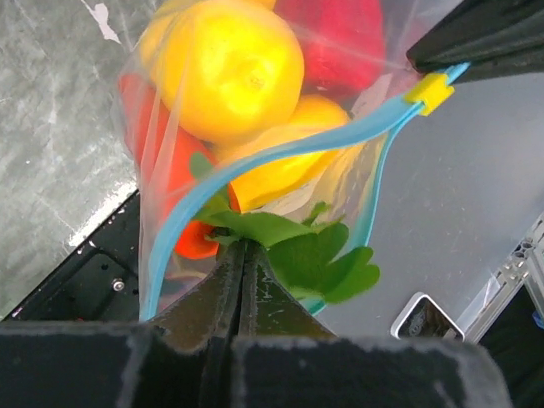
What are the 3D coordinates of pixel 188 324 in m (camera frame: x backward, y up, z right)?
(-0.079, -0.022, -0.015)

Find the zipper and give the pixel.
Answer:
(324,136)

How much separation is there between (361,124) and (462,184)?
51.3cm

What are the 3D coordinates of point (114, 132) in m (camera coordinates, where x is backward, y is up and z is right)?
(-0.379, 0.063, -0.140)

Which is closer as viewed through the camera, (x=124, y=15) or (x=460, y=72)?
(x=460, y=72)

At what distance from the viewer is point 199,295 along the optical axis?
0.095 metres

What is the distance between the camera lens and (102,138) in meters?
0.375

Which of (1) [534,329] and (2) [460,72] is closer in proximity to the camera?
(2) [460,72]

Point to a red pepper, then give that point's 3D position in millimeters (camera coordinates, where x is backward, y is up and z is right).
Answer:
(337, 17), at (-220, 95, 33)

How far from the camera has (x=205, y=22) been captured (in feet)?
0.649

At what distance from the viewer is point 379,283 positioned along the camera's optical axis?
57.8 centimetres

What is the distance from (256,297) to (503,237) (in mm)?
697

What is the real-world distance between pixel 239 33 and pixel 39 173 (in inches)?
9.73

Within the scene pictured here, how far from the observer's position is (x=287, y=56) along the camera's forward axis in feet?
0.674

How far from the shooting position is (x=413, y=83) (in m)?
0.174

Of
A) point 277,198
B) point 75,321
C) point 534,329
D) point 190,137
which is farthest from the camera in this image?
point 534,329

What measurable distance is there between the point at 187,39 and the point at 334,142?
9.8cm

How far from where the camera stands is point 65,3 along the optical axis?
337 millimetres

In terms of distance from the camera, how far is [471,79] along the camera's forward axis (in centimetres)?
15.7
